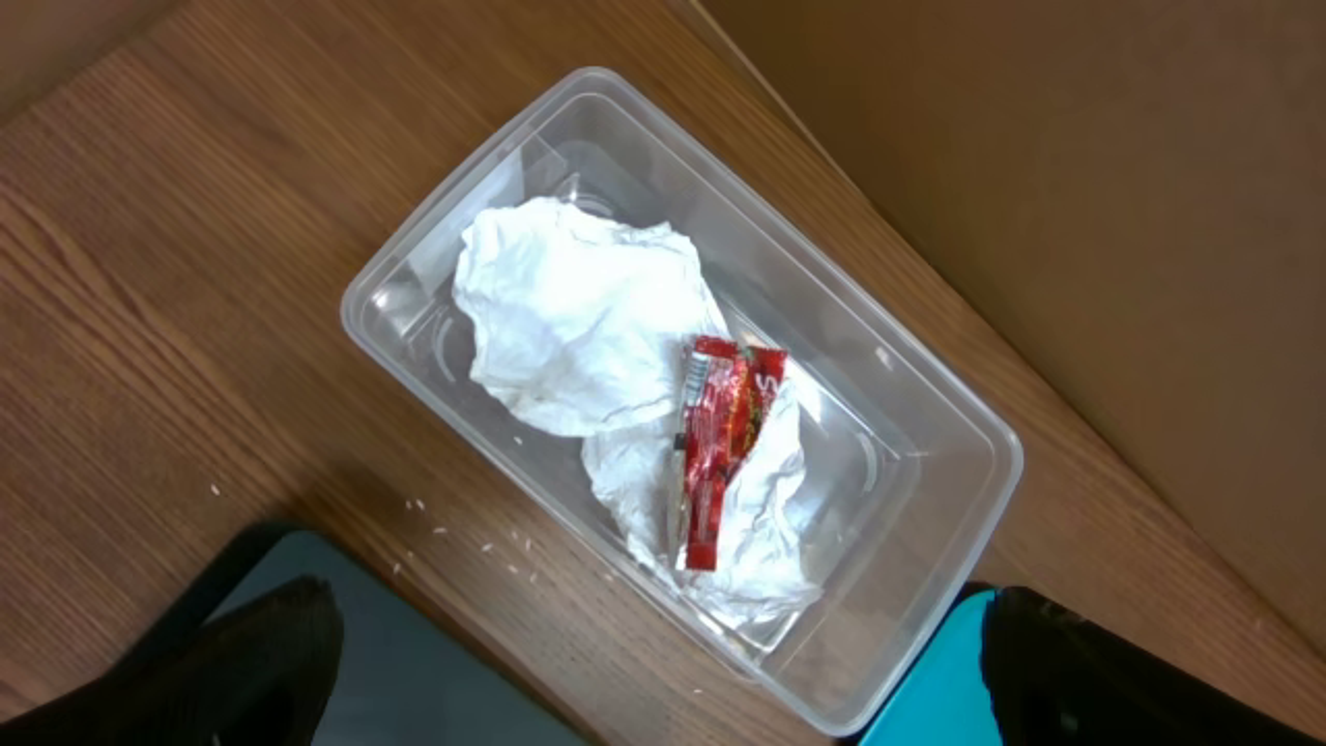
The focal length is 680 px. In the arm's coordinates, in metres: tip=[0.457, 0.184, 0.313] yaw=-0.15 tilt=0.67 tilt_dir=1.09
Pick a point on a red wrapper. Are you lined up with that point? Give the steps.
Red wrapper: at (734, 374)
Going straight down, the gripper lands at: (529, 519)
Gap right in the picture: about 0.113 m
Gap up in the picture: about 0.086 m
Picture right, in the arm's axes = (cos(yaw), sin(yaw)) = (cos(-0.15), sin(-0.15)) = (0.989, -0.149)
Picture up, in the arm's axes = (-sin(yaw), cos(yaw)) = (0.149, 0.989)
Move = gap right * picture right + gap up * picture up = 0.113 * (0.989, -0.149) + 0.086 * (0.149, 0.989) = (0.125, 0.068) m
Target = tip + move = (0.457, 0.184) + (0.125, 0.068) = (0.582, 0.252) m
Length of the move = sqrt(0.125^2 + 0.068^2) = 0.142 m
Lined up (within 0.02 m)? 0.142 >= 0.02, so no
